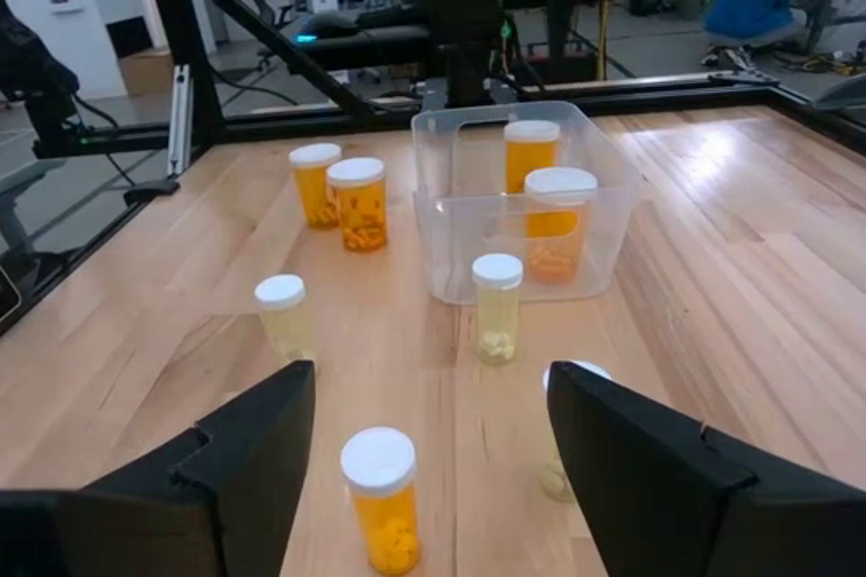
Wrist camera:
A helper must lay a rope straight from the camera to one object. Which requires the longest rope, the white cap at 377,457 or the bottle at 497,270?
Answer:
the bottle
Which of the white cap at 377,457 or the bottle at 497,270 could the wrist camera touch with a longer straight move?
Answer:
the bottle
